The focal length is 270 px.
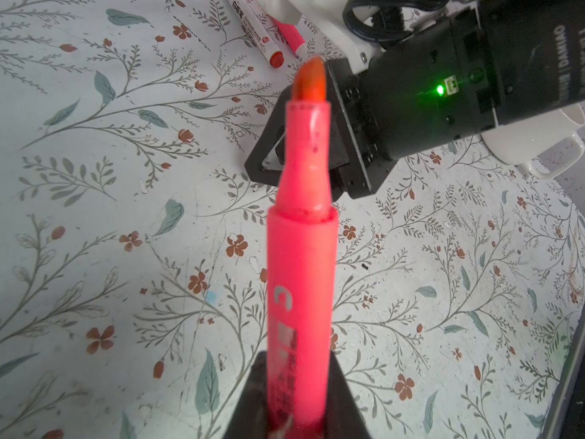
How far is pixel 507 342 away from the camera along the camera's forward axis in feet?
0.910

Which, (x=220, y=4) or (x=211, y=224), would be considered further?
(x=220, y=4)

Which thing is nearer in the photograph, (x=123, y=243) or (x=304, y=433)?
(x=304, y=433)

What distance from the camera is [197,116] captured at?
229 mm

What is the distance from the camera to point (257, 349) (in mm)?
186

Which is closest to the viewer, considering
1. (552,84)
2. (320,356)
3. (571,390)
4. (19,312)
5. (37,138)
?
(320,356)

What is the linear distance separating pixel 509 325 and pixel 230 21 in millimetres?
426

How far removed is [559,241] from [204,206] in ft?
1.615

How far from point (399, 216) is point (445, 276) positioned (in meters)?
0.074

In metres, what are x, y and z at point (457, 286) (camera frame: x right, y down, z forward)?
(0.171, 0.065, 0.277)

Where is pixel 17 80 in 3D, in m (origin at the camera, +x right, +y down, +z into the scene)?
(-0.188, -0.090, 0.185)

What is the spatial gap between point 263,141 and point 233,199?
54 millimetres

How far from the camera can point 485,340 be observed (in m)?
0.267

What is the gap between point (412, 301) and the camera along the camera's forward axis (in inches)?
9.81

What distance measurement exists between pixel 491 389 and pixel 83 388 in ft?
1.044

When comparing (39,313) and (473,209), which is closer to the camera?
(39,313)

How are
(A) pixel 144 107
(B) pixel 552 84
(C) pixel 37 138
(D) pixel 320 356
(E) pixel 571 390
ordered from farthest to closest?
(E) pixel 571 390 > (A) pixel 144 107 > (C) pixel 37 138 > (B) pixel 552 84 > (D) pixel 320 356

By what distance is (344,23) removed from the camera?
0.142 m

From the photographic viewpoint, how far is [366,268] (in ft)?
0.792

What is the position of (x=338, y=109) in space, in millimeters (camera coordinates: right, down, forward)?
(22, -50, 129)

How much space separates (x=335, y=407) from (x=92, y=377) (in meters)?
0.149

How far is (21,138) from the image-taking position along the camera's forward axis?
0.574 ft

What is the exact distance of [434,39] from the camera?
0.401ft
